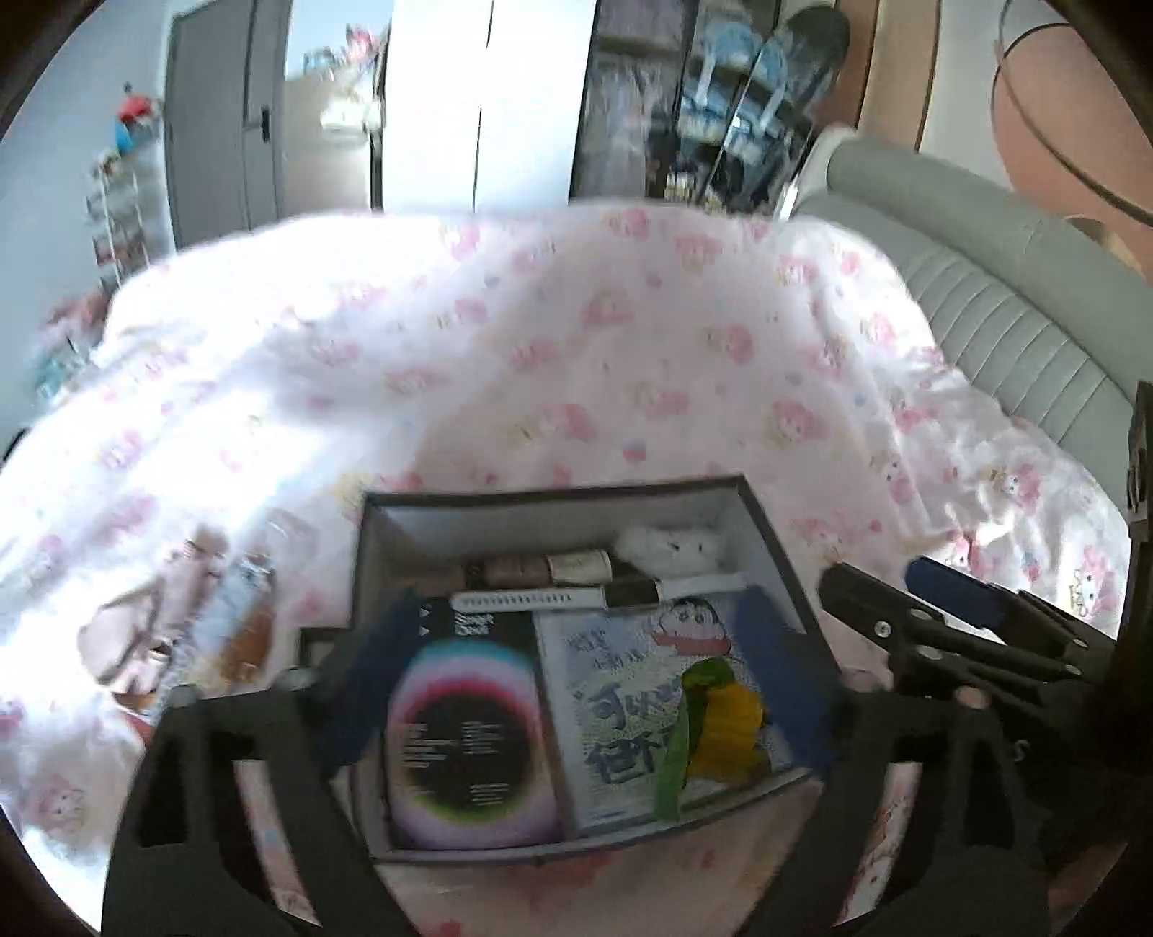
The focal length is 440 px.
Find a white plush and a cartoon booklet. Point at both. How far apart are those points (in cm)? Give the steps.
White plush: at (671, 548), depth ≈ 34.2 cm
Cartoon booklet: at (620, 649), depth ≈ 30.3 cm
Difference across the image ≈ 8.1 cm
Depth difference = 34.2 - 30.3 = 3.9 cm
Straight-line distance = √(difference across the image² + depth difference²) = √(8.1² + 3.9²) = 9.0 cm
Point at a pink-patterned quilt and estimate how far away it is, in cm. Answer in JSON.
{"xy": [577, 361], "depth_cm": 61.0}
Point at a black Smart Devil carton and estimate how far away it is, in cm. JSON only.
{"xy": [469, 729], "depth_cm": 24.4}
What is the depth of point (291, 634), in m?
0.292
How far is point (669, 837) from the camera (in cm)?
22.3
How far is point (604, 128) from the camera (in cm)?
141.0
